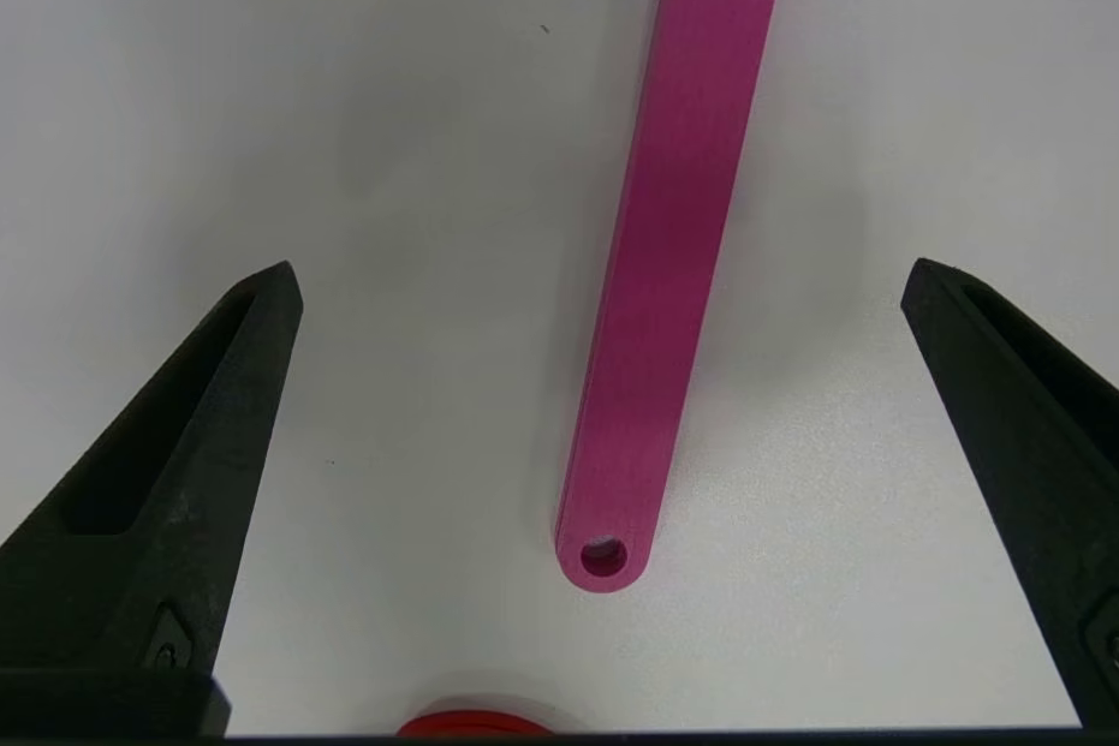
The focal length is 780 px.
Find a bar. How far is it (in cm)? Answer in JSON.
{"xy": [670, 252], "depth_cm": 13.6}
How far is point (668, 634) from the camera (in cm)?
16.4
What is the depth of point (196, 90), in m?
0.136
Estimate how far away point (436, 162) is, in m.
0.140
